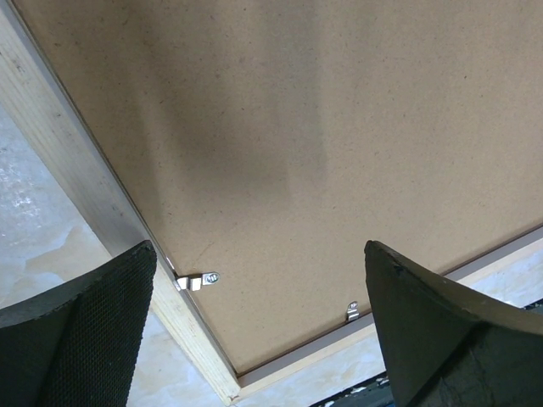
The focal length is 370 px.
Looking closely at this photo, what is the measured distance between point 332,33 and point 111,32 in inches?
3.22

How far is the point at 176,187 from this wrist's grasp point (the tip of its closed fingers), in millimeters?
46

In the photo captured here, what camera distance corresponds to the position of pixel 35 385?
0.067 metres

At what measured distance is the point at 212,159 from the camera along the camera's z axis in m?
0.157

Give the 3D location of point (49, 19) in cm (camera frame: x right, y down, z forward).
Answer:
(-6.8, -5.7, 11.0)

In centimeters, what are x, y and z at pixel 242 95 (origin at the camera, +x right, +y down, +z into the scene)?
(-1.2, -4.3, 14.6)

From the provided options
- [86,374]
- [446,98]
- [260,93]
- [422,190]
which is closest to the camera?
[86,374]

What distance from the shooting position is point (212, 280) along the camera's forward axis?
19.6cm

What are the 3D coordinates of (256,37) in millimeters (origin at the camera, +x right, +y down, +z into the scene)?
(-6, -61, 135)

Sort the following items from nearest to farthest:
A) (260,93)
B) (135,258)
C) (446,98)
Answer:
(135,258) → (260,93) → (446,98)

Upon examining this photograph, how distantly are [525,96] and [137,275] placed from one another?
0.727 ft

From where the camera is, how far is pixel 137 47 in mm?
123

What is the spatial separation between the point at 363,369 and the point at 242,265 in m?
0.202

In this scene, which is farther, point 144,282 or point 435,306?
point 144,282

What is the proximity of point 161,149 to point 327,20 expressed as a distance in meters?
0.082

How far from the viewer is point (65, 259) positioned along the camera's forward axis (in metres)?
0.162

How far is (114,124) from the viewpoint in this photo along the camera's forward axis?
13.5 centimetres

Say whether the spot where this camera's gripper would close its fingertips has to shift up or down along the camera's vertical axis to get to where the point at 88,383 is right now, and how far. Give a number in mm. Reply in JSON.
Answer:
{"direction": "down", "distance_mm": 25}

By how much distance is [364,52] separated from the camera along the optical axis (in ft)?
0.509

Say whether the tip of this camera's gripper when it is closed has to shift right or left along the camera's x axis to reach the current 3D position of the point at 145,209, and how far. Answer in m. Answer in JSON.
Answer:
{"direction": "left", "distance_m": 0.050}

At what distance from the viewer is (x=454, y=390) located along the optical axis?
0.273ft

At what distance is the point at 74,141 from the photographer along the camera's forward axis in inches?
4.94

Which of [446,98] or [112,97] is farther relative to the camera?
[446,98]

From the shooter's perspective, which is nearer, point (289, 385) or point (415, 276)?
point (415, 276)

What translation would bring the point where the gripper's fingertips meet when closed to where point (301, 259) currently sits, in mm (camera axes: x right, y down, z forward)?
(22, 13, 65)

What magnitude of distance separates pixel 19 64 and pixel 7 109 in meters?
0.015

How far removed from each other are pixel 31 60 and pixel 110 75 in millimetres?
24
